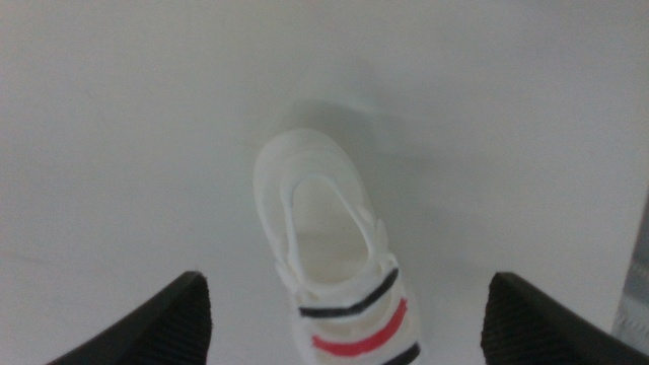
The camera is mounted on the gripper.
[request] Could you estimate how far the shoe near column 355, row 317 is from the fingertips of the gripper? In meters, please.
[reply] 0.064 meters
